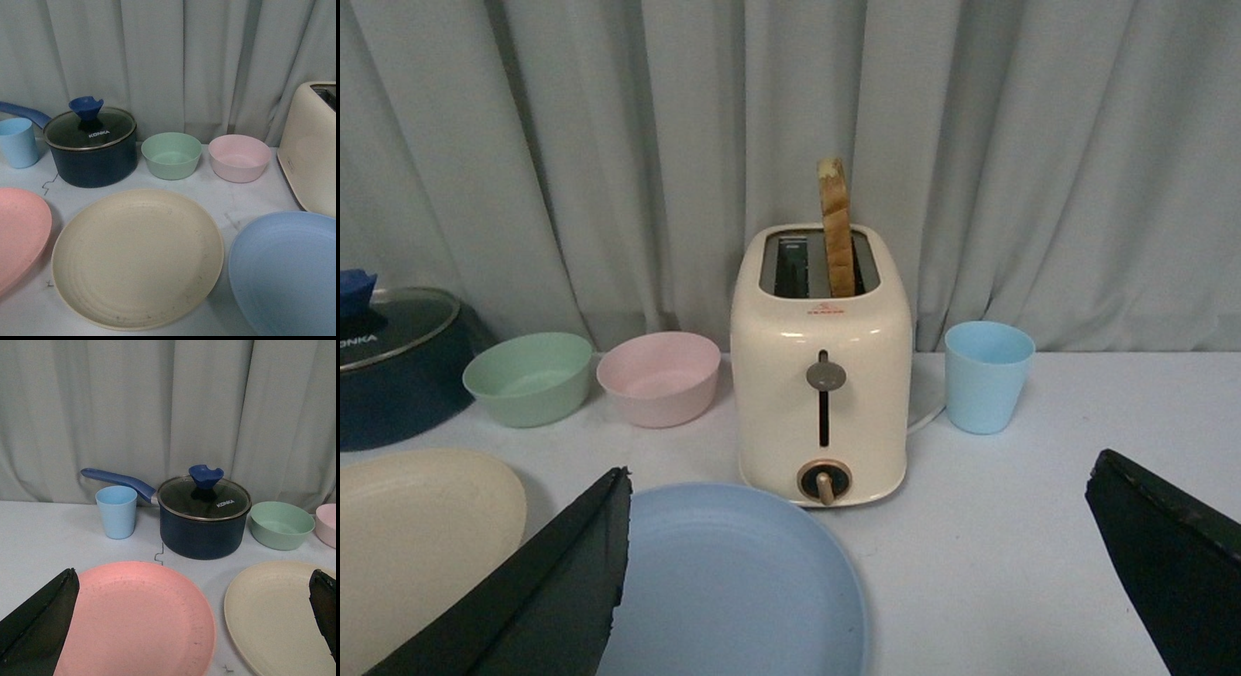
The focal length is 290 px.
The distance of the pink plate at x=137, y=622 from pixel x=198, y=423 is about 357 mm.
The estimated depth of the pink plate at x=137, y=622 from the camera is 383 mm.
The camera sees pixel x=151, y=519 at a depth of 614 mm.
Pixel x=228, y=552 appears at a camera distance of 511 mm.
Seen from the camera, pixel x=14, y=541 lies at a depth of 535 mm.
